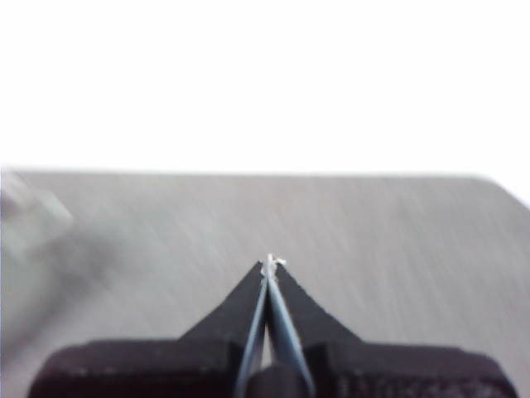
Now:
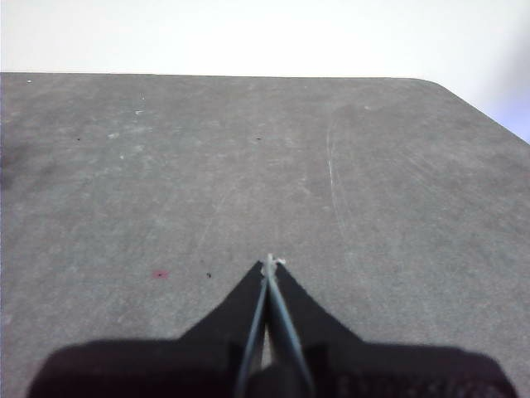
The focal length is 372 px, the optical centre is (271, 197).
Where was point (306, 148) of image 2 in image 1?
[363, 250]
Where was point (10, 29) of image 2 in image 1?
[112, 132]
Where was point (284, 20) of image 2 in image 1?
[343, 124]
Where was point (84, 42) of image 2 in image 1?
[172, 143]
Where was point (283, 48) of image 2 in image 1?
[342, 147]
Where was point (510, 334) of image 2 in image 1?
out of view
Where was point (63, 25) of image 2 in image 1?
[156, 130]
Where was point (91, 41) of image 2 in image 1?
[177, 143]
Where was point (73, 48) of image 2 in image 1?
[162, 148]
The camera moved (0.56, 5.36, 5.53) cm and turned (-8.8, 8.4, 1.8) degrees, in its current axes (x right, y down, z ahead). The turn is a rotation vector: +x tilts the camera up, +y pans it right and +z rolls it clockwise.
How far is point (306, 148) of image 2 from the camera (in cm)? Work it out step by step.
In image 1: (363, 250)
Lens distortion: small
With the camera's turn undone = (363, 250) rotated by (8.8, -8.4, -1.8) degrees = (307, 190)
Parallax in y = 190 - 148 = 42 px
Pixels from centre = 190 - 197 = -7 px
Depth = (focal length · move down - pixels from centre · move ahead) / parallax = (372 · 5.36 - (-7) · 5.53) / 42 = (1993.92 - (-38.71)) / 42 = 2032.63 / 42 = 48.4 cm
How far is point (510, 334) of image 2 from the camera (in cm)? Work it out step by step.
In image 1: out of view, so can't triangulate
Depth ≈ 26.0 cm
